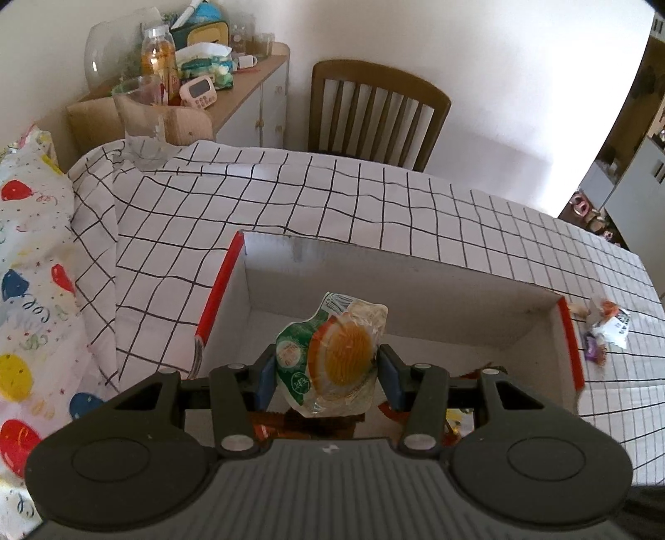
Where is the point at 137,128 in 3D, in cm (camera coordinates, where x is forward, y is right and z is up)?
(35.3, -28.1, 21.8)

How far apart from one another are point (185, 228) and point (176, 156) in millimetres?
162

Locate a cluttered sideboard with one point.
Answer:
[233,70]

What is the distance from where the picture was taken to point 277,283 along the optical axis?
0.801ft

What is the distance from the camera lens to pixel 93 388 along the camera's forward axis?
17.2 cm

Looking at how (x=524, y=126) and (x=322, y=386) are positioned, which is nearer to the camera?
(x=322, y=386)

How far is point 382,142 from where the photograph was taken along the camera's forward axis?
38.21 inches

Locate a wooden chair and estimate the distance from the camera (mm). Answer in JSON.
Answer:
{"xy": [373, 112], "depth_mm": 911}

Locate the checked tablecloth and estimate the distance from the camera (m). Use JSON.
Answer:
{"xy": [333, 199], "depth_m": 0.390}

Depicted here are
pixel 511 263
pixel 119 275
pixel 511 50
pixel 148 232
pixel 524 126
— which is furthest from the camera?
pixel 524 126

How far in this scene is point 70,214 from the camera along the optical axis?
27.7 cm

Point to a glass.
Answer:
(141, 120)

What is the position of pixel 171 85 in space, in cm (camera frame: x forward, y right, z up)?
(41.1, -27.2, 33.0)

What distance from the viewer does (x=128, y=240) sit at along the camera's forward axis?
31.6 cm

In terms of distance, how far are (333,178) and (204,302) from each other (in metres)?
0.246

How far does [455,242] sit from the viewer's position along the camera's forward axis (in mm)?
377

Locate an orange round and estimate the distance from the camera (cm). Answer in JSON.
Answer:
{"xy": [333, 361], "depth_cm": 12.3}

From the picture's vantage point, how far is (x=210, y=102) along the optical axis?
48.4cm

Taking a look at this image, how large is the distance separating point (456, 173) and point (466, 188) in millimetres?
728

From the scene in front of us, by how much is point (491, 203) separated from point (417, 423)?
18.78 inches

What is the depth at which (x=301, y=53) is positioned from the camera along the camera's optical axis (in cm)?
79.7

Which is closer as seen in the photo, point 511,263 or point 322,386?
point 322,386
